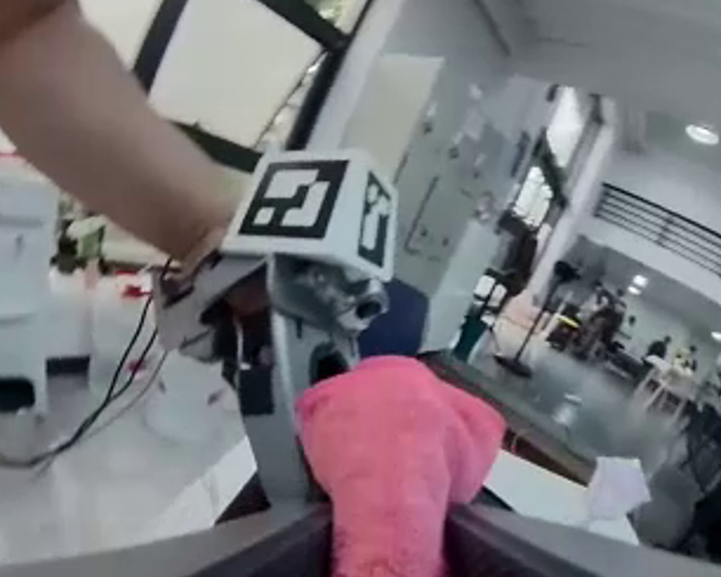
Q1. Using depth, how far is the spot at pixel x=458, y=107 from the spot at pixel x=679, y=498?
A1. 3.28 metres.

Q2. Could you figure out which of the spot at pixel x=104, y=394 and the spot at pixel x=602, y=93 is farther away?
A2. The spot at pixel x=602, y=93.

Q3. Is it the case that the spot at pixel x=173, y=462 lies farther from the camera than the spot at pixel x=679, y=498?
A3. No.

Q4. For the spot at pixel x=519, y=264 and the spot at pixel x=441, y=213, which is farther from the camera?
A4. The spot at pixel x=519, y=264.

Q5. Between the spot at pixel x=173, y=462 and the spot at pixel x=519, y=264, how far is it?
A5. 3.50 metres.

Q6. For this image, determine the depth of the spot at pixel x=458, y=107.
A6. 1.70 metres.

